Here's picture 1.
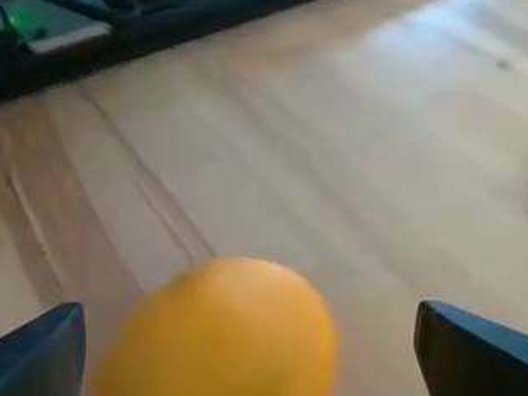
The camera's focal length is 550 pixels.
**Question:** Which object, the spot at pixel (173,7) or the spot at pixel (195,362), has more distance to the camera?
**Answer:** The spot at pixel (173,7)

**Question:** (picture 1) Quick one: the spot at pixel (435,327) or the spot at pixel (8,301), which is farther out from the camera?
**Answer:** The spot at pixel (8,301)

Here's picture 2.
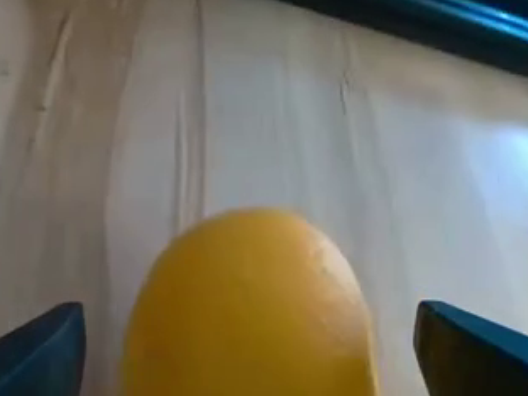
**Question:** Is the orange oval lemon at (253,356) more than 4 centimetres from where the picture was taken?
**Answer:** Yep

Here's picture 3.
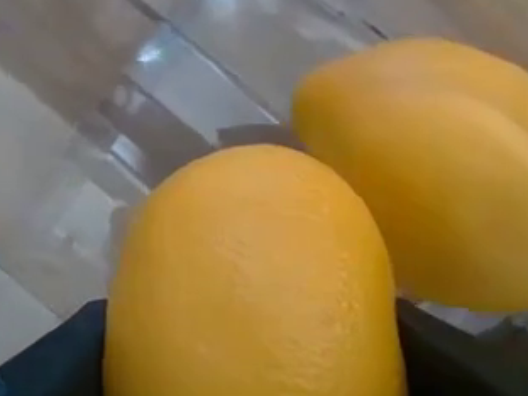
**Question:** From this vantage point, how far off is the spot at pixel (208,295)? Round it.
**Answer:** 8 centimetres

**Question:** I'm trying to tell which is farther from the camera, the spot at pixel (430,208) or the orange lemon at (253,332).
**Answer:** The spot at pixel (430,208)

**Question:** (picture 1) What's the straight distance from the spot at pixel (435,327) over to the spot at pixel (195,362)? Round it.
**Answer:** 6 centimetres

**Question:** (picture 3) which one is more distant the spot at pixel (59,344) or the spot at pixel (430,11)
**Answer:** The spot at pixel (430,11)

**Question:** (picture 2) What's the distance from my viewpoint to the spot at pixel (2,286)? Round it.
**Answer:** 14 centimetres

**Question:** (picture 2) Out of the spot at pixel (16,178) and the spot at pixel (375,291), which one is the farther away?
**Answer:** The spot at pixel (375,291)

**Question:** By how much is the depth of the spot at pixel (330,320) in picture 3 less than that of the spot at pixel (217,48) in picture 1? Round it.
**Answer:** 24 centimetres

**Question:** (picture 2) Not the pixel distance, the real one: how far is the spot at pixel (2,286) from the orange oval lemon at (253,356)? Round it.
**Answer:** 8 centimetres

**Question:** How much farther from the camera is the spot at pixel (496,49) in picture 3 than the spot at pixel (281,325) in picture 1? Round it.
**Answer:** 4 centimetres

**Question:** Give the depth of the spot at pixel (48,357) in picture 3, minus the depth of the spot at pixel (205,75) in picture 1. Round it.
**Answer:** -23 centimetres

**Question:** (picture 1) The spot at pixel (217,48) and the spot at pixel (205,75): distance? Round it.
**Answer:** 3 centimetres

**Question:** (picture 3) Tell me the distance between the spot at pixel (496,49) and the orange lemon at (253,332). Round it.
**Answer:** 13 centimetres

